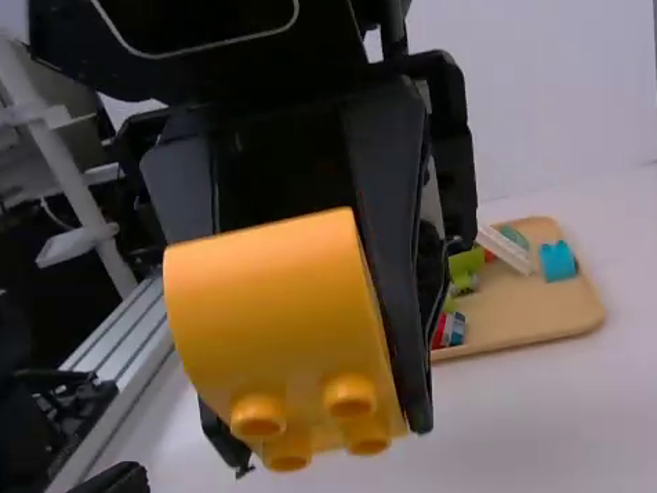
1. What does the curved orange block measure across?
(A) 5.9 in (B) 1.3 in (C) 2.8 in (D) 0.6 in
B
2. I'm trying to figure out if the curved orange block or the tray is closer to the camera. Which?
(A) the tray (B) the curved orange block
B
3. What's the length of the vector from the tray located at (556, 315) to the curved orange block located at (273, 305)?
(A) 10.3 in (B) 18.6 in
B
